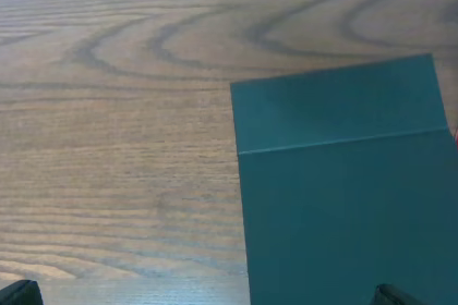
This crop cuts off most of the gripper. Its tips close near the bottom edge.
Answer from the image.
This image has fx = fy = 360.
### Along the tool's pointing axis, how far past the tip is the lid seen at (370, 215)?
roughly 0.182 m

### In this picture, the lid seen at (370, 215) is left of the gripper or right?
right

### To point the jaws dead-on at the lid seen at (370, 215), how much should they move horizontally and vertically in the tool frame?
right: 0.142 m / down: 0.088 m

